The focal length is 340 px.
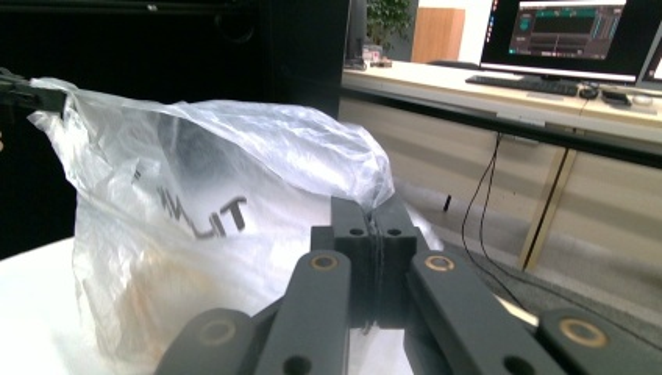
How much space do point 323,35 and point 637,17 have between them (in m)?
1.219

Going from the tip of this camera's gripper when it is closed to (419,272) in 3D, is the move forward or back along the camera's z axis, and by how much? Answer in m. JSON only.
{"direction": "back", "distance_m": 0.046}

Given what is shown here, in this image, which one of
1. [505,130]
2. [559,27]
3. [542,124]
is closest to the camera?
[505,130]

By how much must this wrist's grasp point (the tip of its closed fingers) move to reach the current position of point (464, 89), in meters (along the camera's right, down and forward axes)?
(0.554, -0.414, 1.308)

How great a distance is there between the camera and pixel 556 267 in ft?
5.228

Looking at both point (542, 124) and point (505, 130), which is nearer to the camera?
point (505, 130)

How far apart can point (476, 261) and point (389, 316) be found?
172.8 cm

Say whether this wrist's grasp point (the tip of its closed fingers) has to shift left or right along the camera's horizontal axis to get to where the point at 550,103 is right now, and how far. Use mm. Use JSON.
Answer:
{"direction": "right", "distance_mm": 810}

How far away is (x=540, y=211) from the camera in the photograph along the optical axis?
142.1 centimetres

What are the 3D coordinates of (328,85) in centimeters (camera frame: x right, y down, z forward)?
(-0.8, -43.4, 144.9)

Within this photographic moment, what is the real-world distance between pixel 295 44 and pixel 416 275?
155.6cm

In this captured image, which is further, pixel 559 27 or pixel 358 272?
pixel 559 27

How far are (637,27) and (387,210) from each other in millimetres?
1809

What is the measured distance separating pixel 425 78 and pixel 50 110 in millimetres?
1581

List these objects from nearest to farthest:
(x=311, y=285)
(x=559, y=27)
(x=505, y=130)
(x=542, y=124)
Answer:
(x=311, y=285)
(x=505, y=130)
(x=542, y=124)
(x=559, y=27)

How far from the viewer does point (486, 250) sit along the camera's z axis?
5.567 feet

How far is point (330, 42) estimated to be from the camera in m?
1.432

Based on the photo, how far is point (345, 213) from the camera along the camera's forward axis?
9.2cm

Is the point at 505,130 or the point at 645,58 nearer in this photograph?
the point at 505,130

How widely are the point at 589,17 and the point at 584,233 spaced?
897 mm

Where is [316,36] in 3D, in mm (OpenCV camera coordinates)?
(-61, -639, 1441)

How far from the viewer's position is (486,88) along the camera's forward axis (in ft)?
4.845

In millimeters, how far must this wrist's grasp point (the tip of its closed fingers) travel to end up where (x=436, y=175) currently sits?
1654

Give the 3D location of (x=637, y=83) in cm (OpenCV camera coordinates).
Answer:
(125.0, -42.0, 137.2)

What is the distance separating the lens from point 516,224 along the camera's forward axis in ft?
6.146

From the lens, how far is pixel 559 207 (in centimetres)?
137.3

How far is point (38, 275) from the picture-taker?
1.609ft
